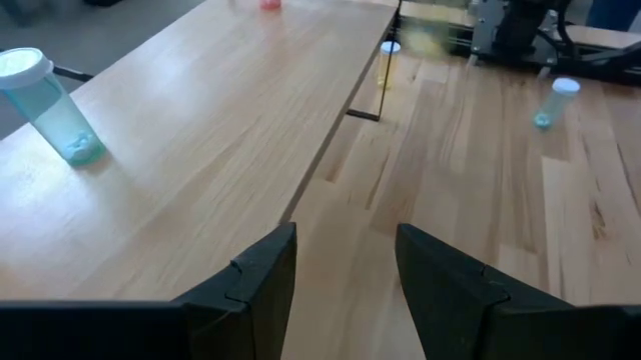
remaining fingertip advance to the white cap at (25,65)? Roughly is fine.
~0.07 m

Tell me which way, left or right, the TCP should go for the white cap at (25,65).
left

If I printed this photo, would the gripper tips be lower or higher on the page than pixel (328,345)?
higher

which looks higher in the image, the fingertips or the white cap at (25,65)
the white cap at (25,65)

